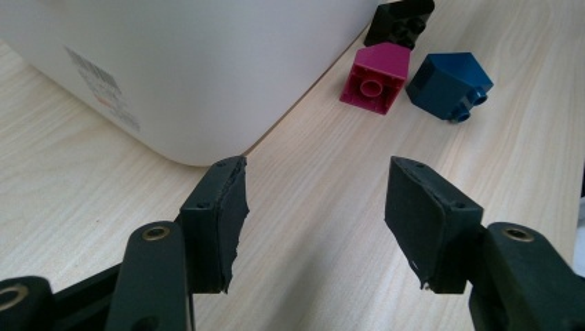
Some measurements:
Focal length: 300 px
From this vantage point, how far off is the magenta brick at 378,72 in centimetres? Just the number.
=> 17
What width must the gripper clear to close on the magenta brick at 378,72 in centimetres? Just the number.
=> 3
